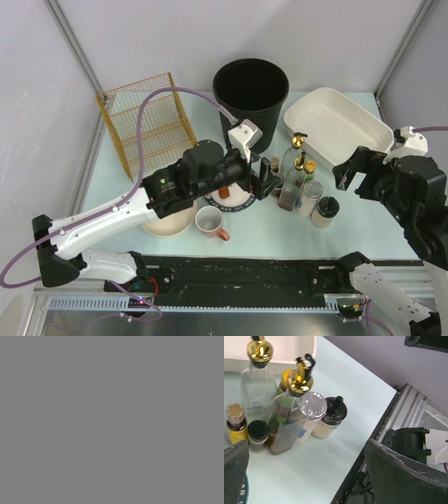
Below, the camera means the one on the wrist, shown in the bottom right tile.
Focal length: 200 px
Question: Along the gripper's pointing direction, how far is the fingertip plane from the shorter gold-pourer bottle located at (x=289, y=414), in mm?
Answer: Approx. 135 millimetres

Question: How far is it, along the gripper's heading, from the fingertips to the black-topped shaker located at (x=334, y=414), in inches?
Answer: Approx. 8.1 inches

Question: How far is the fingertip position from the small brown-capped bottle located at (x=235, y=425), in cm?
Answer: Approx. 24.8 centimetres

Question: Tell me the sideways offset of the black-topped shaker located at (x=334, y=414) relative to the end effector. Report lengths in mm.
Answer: Right by 58 millimetres

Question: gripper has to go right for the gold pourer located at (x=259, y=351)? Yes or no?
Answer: No

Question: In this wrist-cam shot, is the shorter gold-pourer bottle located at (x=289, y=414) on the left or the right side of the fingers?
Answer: Left

